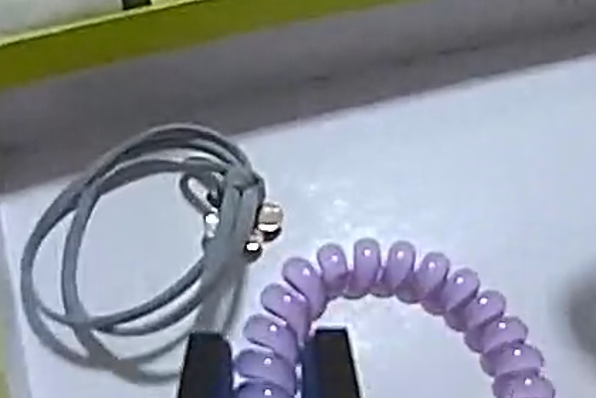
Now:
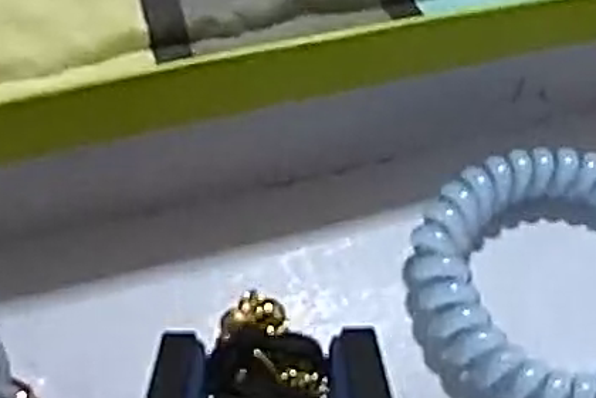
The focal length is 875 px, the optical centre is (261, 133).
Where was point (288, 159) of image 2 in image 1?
[414, 41]
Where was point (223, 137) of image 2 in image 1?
[375, 21]
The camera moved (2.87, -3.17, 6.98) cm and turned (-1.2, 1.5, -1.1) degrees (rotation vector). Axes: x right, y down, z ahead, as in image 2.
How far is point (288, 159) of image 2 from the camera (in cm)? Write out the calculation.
Match in image 1: (414, 41)
Lens distortion: small
Without the rotation = (414, 41) rotated by (1.2, -1.5, 1.1) degrees = (393, 26)
Disparity in y = 26 - 159 = -133 px
Pixels from centre = 26 - 133 = -107 px
Depth = (focal length · move down - pixels from centre · move ahead) / disparity = (875 · (-3.17) - (-107) · 6.98) / (-133) = (-2773.75 - (-746.86)) / (-133) = -2026.89 / (-133) = 15.2 cm
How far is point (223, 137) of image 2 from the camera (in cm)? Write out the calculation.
Match in image 1: (375, 21)
Lens distortion: small
Without the rotation = (375, 21) rotated by (1.2, -1.5, 1.1) degrees = (354, 5)
Disparity in y = 5 - 137 = -132 px
Pixels from centre = 5 - 133 = -128 px
Depth = (focal length · move down - pixels from centre · move ahead) / disparity = (875 · (-3.17) - (-128) · 6.98) / (-132) = (-2773.75 - (-893.44)) / (-132) = -1880.31 / (-132) = 14.2 cm
